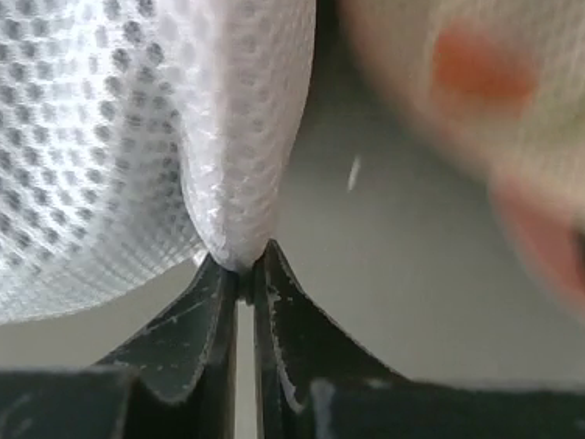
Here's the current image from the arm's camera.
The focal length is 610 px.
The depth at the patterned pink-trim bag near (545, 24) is 0.115 metres.
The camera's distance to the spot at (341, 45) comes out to 0.187 metres.
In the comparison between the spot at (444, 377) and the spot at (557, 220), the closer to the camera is the spot at (557, 220).
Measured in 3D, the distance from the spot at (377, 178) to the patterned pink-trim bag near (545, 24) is 0.088 metres.
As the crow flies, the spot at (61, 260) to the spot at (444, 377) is 0.138 metres.
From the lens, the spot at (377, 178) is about 0.197 metres away.
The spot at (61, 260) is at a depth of 0.124 metres.
